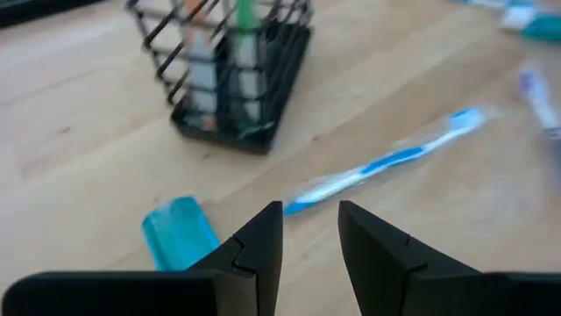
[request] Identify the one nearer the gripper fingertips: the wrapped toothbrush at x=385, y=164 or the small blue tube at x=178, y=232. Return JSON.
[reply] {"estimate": "small blue tube"}
